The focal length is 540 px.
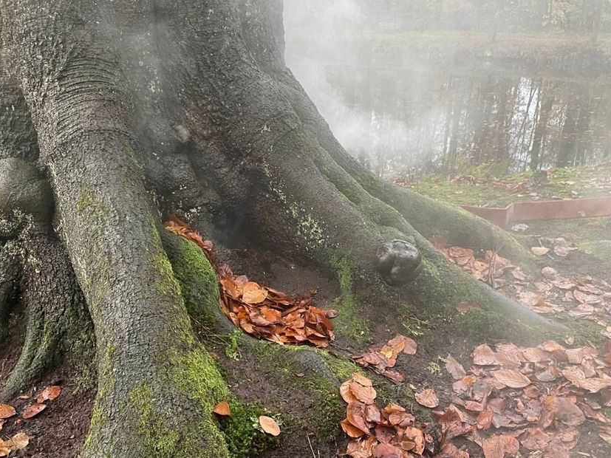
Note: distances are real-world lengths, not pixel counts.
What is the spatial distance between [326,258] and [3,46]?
89.5 inches

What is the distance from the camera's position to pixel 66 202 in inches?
111

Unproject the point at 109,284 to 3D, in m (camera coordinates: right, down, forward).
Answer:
(-0.89, 0.25, 2.50)

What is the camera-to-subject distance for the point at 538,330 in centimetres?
355

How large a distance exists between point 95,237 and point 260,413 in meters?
1.13

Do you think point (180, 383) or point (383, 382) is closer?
point (180, 383)

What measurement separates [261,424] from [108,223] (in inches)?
46.8

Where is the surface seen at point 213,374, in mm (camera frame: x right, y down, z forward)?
(-408, 651, 2443)

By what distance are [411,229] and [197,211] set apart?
1.53 m

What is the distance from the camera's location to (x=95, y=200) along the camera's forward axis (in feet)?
8.93

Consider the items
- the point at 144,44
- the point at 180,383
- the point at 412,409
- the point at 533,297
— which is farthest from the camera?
the point at 533,297

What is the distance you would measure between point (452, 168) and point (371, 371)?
867 centimetres

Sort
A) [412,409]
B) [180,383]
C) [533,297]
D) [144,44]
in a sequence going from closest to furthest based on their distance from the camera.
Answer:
[180,383]
[412,409]
[144,44]
[533,297]

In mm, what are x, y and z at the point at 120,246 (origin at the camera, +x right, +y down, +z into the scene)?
(-868, 82, 2588)

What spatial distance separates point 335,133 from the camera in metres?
13.6

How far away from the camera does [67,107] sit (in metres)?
2.93

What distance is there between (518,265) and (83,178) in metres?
3.60

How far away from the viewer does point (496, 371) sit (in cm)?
322

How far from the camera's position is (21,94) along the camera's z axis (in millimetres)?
3232

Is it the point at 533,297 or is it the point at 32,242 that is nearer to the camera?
the point at 32,242

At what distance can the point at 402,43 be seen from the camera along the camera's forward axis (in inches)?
1044

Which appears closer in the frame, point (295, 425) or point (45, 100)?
point (295, 425)

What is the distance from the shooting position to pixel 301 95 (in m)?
4.21
